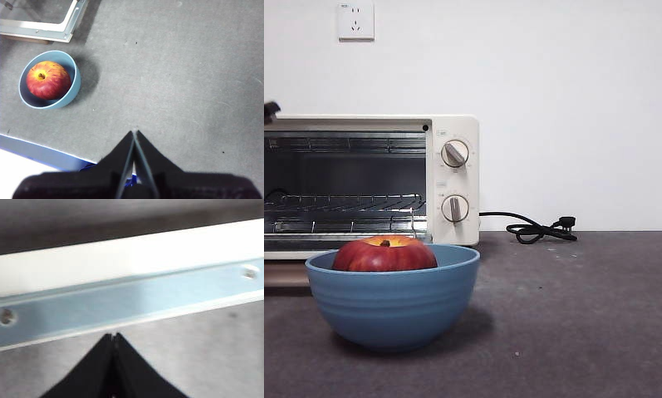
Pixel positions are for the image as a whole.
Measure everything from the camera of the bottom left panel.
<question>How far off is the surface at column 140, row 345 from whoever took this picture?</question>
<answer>It's 21.6 centimetres away.</answer>
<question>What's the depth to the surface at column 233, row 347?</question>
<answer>23.4 centimetres from the camera.</answer>
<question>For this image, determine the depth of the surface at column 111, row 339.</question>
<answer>Depth: 12.5 centimetres.</answer>
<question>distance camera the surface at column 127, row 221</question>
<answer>About 21.2 centimetres from the camera.</answer>
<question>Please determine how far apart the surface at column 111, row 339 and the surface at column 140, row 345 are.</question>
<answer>Estimated: 9.3 centimetres.</answer>
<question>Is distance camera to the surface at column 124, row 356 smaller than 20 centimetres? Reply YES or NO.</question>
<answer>YES.</answer>
